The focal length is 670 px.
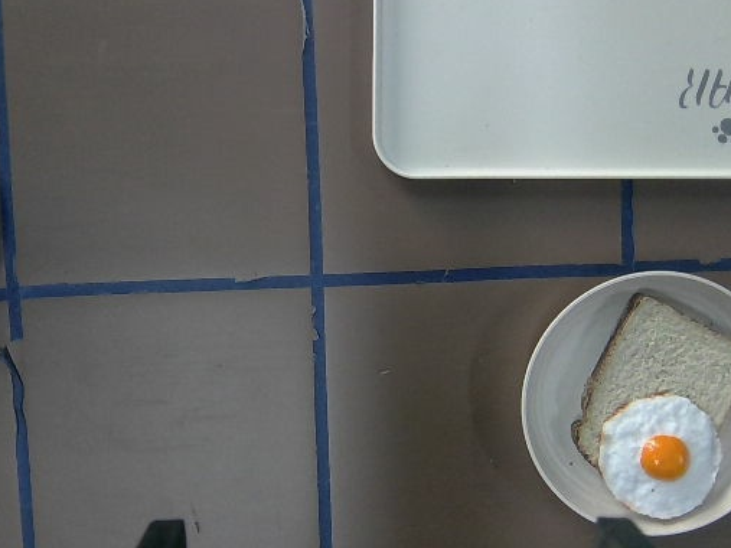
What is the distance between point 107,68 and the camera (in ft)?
1.680

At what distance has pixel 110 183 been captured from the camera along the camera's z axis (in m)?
0.514

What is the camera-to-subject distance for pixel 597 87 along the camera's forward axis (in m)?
0.520

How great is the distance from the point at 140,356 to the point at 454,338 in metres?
0.248

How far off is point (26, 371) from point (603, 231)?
0.464m

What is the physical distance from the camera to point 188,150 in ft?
1.691

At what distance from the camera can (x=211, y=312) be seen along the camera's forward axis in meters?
0.519

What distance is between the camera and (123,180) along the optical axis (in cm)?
51.5

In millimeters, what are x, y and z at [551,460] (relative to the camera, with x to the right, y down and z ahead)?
(140, 141, 508)

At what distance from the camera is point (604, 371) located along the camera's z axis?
0.508 m

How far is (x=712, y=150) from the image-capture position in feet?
1.717

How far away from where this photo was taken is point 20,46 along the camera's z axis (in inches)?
20.07

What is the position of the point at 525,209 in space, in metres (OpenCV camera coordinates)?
(0.122, -0.049, 0.522)

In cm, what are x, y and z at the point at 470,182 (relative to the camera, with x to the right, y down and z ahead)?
(8.0, -7.0, 52.1)

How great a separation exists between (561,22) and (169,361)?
39.7cm

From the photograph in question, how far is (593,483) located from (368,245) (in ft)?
0.820

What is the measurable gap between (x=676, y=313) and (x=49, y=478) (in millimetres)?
500

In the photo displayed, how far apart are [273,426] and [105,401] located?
13.4 cm
